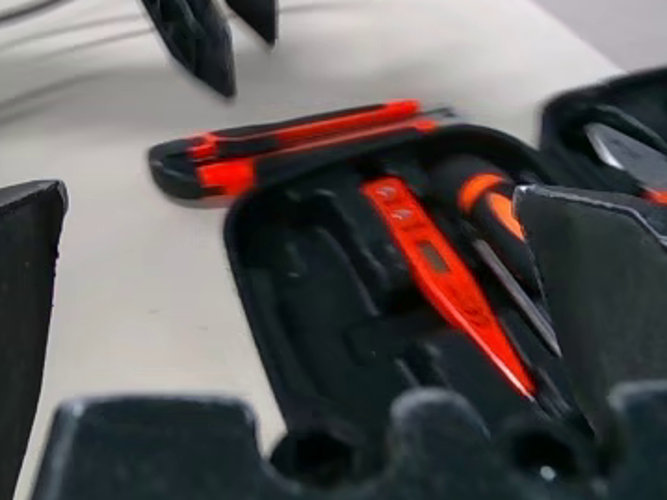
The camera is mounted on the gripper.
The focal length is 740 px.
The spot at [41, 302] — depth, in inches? 3.5 inches
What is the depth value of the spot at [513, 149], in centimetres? 31.9 centimetres
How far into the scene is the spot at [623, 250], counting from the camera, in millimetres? 81 millimetres
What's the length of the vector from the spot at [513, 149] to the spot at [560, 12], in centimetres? 16.7 centimetres
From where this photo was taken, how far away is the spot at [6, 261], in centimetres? 7.4 centimetres
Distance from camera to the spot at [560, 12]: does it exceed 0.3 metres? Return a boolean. True
